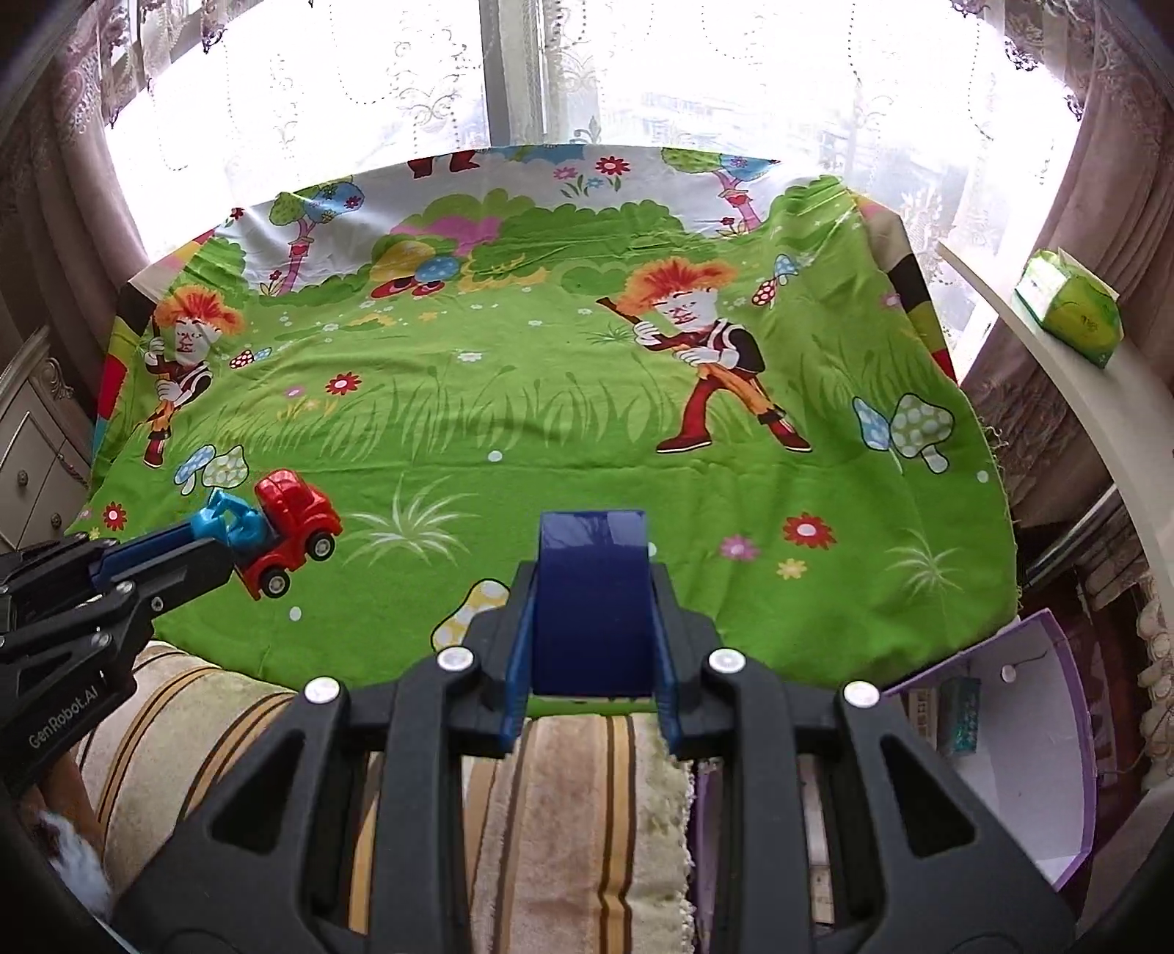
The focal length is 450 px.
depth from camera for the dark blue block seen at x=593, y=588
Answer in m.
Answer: About 0.106 m.
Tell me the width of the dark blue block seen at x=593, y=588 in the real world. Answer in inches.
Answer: Around 1.1 in across.
